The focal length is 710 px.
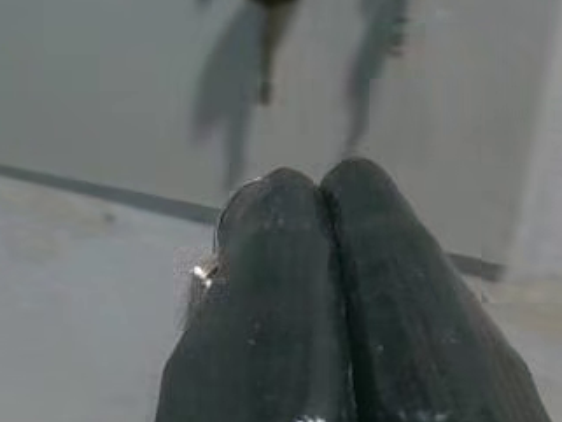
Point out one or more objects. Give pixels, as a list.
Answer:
- thin key ring [221,225]

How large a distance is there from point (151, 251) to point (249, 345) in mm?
337

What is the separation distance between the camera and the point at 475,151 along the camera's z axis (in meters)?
0.328

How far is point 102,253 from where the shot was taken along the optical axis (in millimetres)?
402

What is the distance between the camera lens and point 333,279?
2.84 inches

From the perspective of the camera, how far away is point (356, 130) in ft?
1.107

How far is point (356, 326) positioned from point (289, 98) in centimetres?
28.2

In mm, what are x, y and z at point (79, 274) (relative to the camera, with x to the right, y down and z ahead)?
(-118, 37, 411)

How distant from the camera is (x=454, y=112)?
324mm

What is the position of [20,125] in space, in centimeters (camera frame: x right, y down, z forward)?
(-14.9, -4.9, 39.1)

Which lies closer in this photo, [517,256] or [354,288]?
[354,288]

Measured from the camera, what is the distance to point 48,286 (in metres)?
0.420

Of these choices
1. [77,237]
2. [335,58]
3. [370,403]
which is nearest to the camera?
[370,403]

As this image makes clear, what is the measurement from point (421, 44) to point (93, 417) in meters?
0.297

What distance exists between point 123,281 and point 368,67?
18.6cm

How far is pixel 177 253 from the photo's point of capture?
38.8cm

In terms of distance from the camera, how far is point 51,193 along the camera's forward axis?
0.399 meters

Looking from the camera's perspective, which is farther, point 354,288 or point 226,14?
point 226,14
